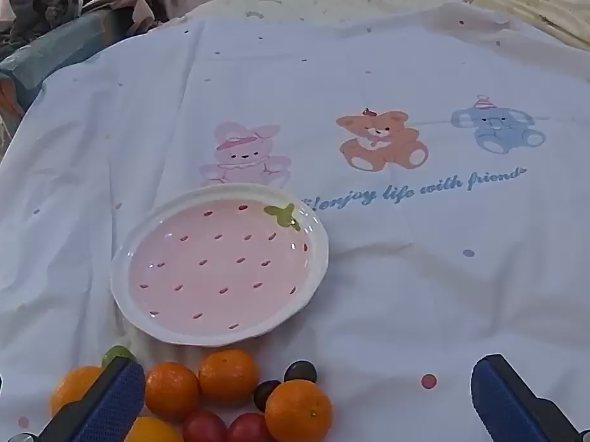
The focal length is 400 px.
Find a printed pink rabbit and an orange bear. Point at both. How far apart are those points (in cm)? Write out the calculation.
Printed pink rabbit: pixel (248, 155), depth ≈ 48.4 cm
Orange bear: pixel (380, 137), depth ≈ 47.1 cm
Offset across the image ≈ 16.6 cm
Depth offset = 48.4 − 47.1 = 1.3 cm
Total distance = √(offset across the image² + depth offset²) = √(16.6² + 1.3²) = 16.7 cm
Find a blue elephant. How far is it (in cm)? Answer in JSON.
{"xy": [498, 125], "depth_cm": 46.3}
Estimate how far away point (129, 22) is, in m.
0.85
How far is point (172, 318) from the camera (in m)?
0.32
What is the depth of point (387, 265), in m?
0.34
